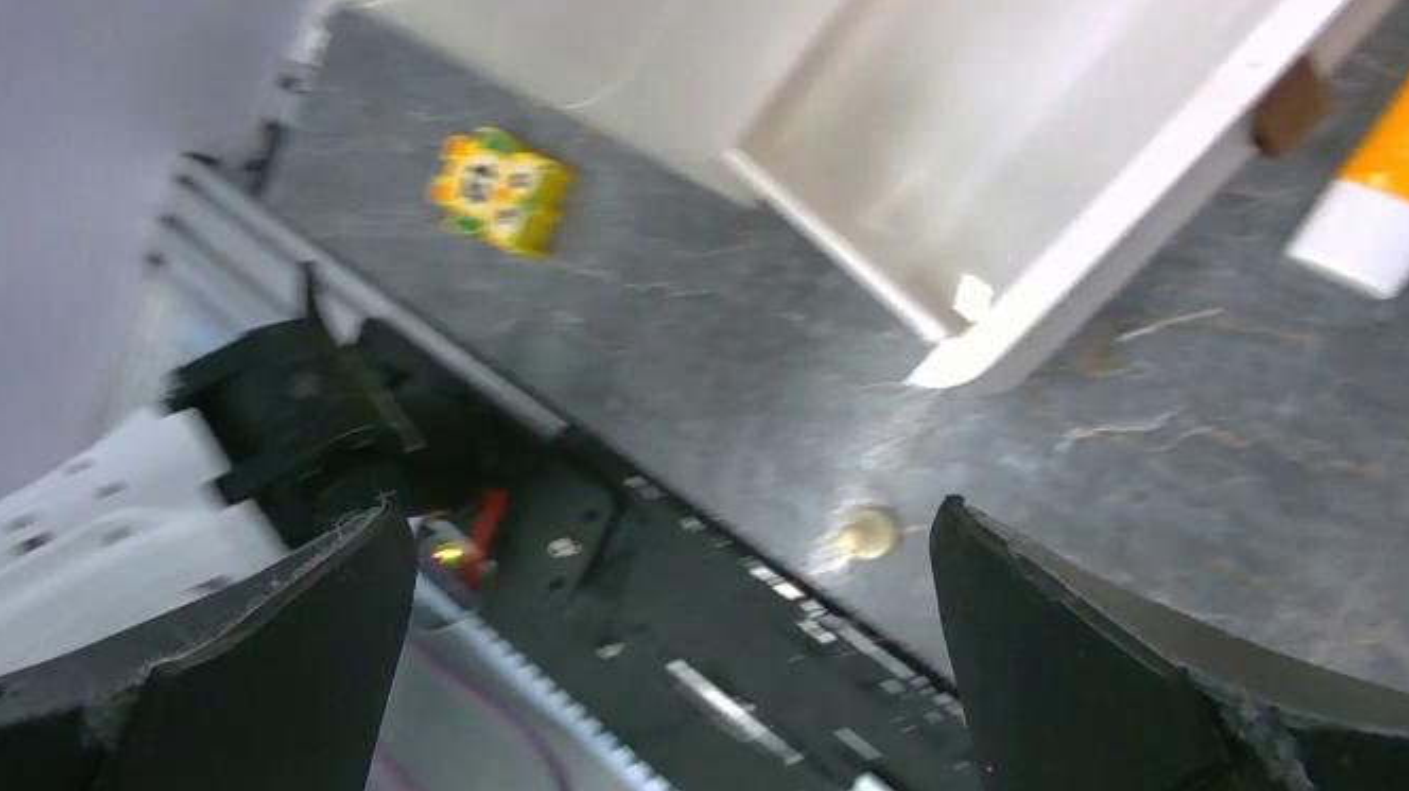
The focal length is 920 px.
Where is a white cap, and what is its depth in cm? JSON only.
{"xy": [1369, 238], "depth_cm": 28.8}
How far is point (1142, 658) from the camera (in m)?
0.09
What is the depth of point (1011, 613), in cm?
11.6
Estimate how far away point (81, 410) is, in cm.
64.8
